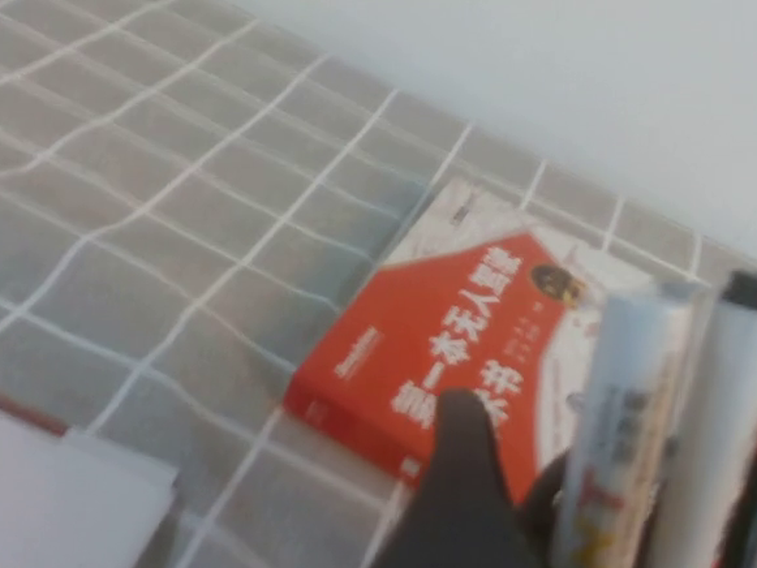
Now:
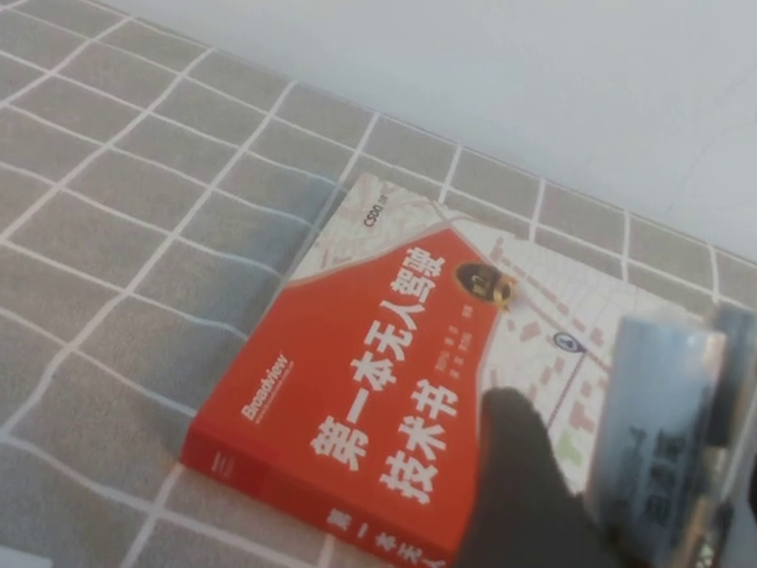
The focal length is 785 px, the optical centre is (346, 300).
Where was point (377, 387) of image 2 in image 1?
[451, 361]
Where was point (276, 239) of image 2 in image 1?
[372, 229]
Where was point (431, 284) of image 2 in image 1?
[507, 280]
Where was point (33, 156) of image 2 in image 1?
[171, 140]
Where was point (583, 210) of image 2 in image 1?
[658, 228]
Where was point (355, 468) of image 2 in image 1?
[427, 426]
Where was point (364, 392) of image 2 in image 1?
[440, 365]
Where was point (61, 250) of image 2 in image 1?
[192, 222]
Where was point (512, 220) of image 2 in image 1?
[588, 231]
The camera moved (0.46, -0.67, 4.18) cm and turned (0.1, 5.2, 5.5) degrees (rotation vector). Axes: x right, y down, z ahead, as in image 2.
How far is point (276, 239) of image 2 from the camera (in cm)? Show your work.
In image 1: (372, 229)
Lens distortion: small
Without the rotation = (372, 229) rotated by (-0.1, -5.2, -5.5) degrees = (294, 232)
Disparity in x = 294 − 276 = 18 px
Pixels from centre = 294 − 346 = -52 px
Depth = (focal length × move right − pixels from centre × move ahead) / disparity = (785 × 0.46 − (-52) × 4.18) / 18 = (361.1 − (-217.36)) / 18 = 578.46 / 18 = 32.1 cm
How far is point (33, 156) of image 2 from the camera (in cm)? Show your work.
In image 1: (171, 140)
Lens distortion: small
Without the rotation = (171, 140) rotated by (-0.1, -5.2, -5.5) degrees = (80, 159)
Disparity in x = 80 − 33 = 47 px
Pixels from centre = 80 − 346 = -266 px
Depth = (focal length × move right − pixels from centre × move ahead) / disparity = (785 × 0.46 − (-266) × 4.18) / 47 = (361.1 − (-1111.88)) / 47 = 1472.98 / 47 = 31.3 cm
